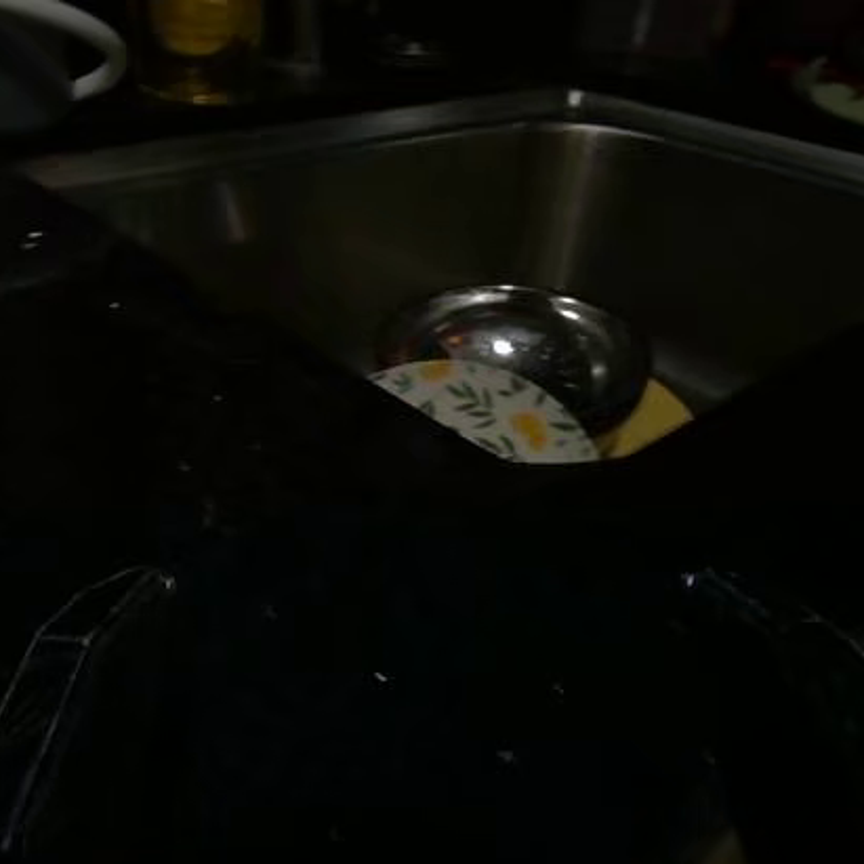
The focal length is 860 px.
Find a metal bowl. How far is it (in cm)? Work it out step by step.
Position in the image: (560, 341)
Edges: (411, 309), (645, 385)
Size in pixels = sqrt((645 - 411)^2 + (385 - 309)^2) = 246 px
Real size ≈ 15.5 cm
Depth = focal length * real size / size in pixels = 860 * 15.5 / 246 = 54.2 cm
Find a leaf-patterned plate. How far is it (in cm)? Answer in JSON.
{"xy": [495, 408], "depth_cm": 47.1}
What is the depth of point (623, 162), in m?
0.66
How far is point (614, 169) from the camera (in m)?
0.66
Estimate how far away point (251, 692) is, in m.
0.12
